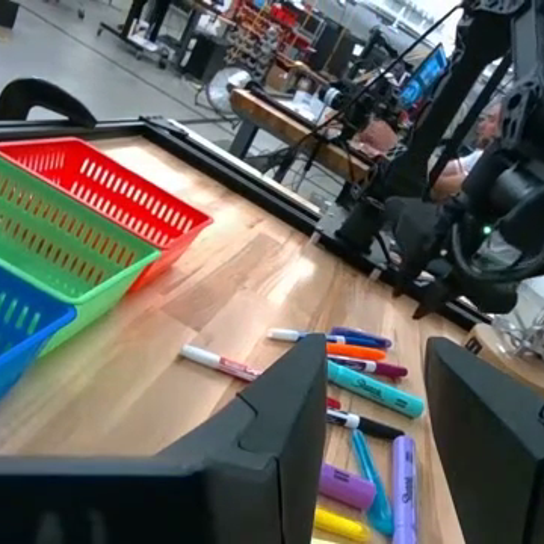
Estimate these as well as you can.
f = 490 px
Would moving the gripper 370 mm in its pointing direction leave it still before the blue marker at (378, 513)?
No

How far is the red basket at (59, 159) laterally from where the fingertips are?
268 mm left to line up with the red basket at (59, 159).

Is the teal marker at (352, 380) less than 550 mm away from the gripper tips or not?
Yes

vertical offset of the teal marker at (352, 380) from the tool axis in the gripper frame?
The TCP, moving up or down in the tool frame to center on the teal marker at (352, 380), needs to go 187 mm down.

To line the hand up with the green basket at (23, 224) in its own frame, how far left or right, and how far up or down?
To center the green basket at (23, 224) on the tool axis, the gripper moves 249 mm left and 33 mm down.

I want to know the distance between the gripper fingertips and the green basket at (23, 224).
361 mm, roughly.

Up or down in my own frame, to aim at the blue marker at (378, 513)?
Down, toward the blue marker at (378, 513).

